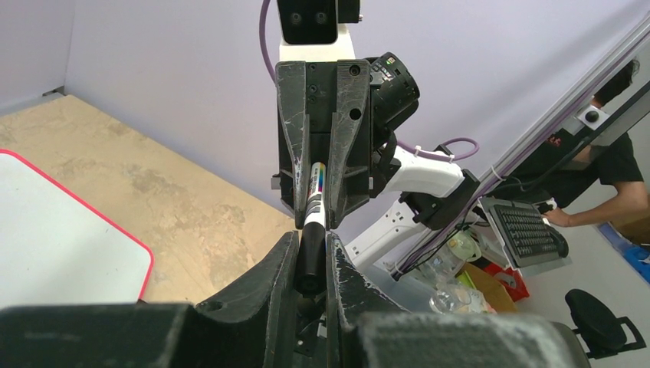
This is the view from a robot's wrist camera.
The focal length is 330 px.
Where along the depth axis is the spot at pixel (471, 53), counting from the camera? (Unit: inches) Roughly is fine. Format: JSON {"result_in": 27}
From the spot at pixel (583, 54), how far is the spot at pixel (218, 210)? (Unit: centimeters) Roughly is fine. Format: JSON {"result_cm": 87}
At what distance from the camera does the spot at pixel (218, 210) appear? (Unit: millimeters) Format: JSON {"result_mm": 814}
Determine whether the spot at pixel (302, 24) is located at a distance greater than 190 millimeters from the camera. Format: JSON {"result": true}
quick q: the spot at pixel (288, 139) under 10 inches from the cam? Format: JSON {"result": true}
